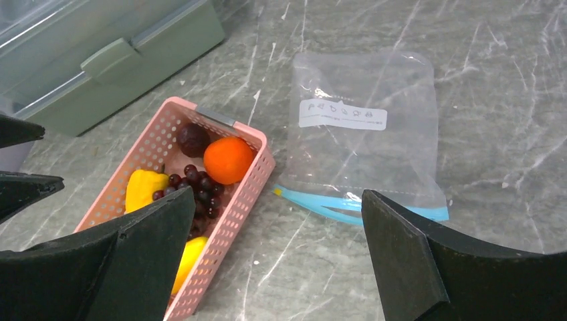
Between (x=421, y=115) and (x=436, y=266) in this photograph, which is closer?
(x=436, y=266)

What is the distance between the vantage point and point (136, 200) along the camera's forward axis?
448mm

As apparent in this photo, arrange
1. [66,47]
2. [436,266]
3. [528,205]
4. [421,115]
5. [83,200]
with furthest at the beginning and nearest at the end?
[83,200] > [66,47] > [421,115] > [528,205] > [436,266]

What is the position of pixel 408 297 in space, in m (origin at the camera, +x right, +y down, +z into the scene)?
(0.038, 0.044, 0.091)

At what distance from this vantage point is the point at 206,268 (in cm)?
40.2

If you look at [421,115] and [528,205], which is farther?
[421,115]

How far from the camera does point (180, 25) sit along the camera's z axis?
527 millimetres

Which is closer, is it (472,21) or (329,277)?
(329,277)

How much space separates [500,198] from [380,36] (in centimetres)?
33.4

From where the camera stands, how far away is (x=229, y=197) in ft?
1.565

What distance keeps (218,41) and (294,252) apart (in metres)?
0.453

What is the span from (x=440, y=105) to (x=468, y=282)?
46.0 cm

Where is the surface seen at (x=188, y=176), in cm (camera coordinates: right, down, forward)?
(-15.3, 2.7, 44.1)

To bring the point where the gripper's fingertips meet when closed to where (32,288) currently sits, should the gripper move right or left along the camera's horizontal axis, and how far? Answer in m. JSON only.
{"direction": "left", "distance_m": 0.045}

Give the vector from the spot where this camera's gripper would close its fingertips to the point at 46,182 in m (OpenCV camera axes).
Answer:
(-0.207, 0.002, 0.102)

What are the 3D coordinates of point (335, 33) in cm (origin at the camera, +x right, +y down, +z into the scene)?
(9.0, -24.2, 55.8)

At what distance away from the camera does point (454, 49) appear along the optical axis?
0.487m

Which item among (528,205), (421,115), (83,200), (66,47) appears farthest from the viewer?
(83,200)

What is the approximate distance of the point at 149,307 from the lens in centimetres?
10.3

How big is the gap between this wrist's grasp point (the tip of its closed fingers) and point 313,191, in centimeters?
30.1

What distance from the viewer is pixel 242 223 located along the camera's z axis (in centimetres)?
45.5

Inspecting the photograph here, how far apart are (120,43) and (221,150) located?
266 millimetres

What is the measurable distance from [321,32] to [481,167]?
14.60 inches

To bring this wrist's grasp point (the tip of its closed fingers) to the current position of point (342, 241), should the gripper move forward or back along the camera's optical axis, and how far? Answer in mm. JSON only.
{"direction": "forward", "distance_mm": 267}

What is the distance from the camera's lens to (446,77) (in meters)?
0.471

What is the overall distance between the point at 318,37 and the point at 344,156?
0.258 meters

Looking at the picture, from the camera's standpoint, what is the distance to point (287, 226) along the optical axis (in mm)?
443
